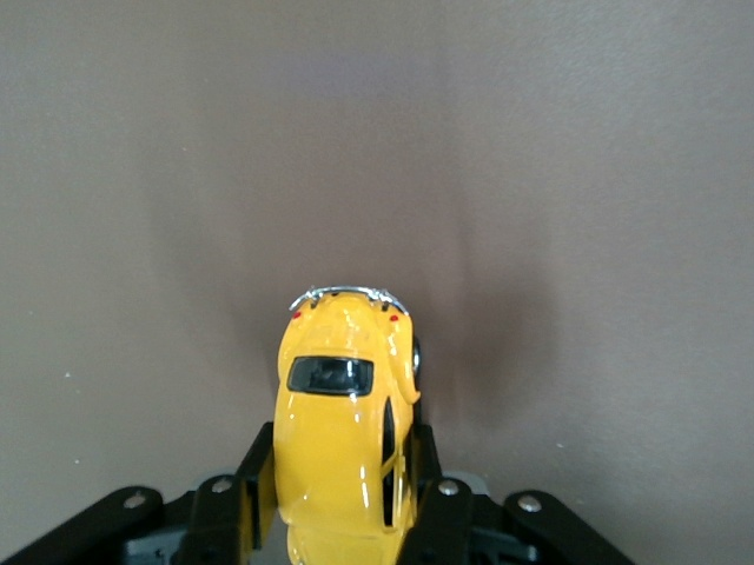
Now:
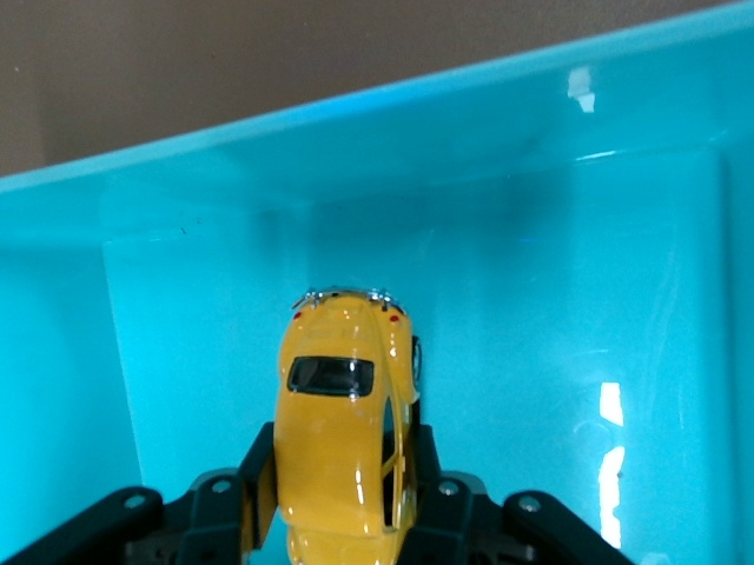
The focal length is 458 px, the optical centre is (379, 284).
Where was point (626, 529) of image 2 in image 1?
out of view
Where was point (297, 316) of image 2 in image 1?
moved
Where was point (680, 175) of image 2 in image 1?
out of view
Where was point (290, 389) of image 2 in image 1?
moved
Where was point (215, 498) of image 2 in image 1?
on the gripper
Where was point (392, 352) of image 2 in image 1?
moved
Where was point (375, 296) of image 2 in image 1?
moved
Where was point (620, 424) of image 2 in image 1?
out of view
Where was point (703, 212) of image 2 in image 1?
out of view
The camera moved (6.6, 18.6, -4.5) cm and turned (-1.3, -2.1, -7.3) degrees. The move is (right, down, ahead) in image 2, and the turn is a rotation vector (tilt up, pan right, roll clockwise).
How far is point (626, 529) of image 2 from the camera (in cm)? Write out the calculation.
Match in image 1: out of view, so can't triangulate
Depth by eye ≈ 18.7 cm
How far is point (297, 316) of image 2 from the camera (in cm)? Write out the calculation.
Match in image 1: it moved, so can't triangulate
Depth by eye ≈ 15.2 cm
